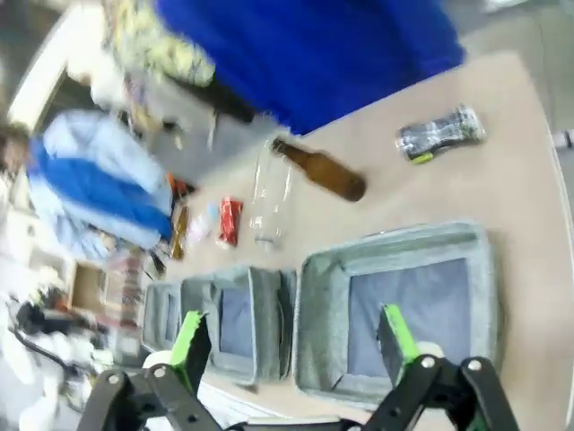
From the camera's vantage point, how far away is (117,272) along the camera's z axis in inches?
83.95

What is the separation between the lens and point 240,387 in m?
0.668

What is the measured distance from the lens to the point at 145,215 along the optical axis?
1.228 metres

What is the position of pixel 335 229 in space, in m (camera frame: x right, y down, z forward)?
(0.089, 0.011, 0.591)

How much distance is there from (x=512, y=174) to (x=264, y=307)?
1.499 feet

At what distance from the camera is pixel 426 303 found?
0.414m

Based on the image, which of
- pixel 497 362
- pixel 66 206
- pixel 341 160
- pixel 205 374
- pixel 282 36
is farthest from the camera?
pixel 66 206

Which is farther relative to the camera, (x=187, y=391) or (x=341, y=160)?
(x=341, y=160)

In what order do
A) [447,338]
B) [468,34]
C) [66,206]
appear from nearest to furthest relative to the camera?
[447,338], [66,206], [468,34]

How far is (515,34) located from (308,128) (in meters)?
1.506

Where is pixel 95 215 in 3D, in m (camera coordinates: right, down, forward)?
(-0.751, -0.028, 1.124)

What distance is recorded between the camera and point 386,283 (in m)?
0.473

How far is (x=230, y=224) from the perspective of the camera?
0.831 m

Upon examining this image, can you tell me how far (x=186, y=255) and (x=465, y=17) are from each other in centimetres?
205.3

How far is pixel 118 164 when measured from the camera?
3.663 ft

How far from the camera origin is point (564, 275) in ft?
0.926

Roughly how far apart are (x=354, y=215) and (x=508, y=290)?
0.295m

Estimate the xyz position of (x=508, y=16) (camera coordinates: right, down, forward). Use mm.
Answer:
(1264, -1181, 1272)

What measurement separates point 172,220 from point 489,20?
6.735 ft

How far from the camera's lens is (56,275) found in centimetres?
399.3

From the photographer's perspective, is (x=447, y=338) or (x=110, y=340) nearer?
(x=447, y=338)

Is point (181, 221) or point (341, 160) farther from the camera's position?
point (181, 221)

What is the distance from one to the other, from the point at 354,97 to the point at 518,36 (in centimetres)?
142.7
